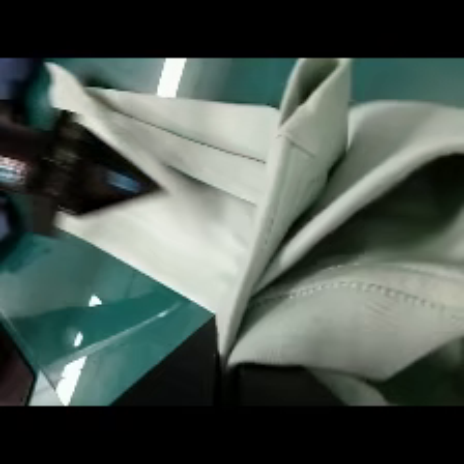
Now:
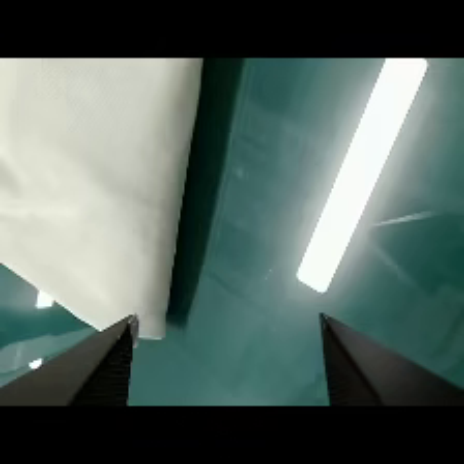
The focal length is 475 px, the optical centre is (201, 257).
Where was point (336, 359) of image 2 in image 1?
on the gripper
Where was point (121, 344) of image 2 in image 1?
on the gripper
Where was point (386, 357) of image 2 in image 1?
on the gripper
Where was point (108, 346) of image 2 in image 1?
on the gripper
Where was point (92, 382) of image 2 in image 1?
on the gripper
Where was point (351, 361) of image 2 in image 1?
on the gripper
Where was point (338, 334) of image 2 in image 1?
on the gripper
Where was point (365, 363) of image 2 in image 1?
on the gripper
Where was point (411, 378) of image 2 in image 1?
on the gripper
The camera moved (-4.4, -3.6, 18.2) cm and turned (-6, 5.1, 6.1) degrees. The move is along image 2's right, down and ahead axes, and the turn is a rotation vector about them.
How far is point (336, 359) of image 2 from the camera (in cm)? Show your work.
Match in image 1: it moves with the camera, so can't triangulate
Estimated depth ≈ 16.1 cm
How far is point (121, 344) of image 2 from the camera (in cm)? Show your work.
Match in image 1: it moves with the camera, so can't triangulate
Estimated depth ≈ 14.9 cm
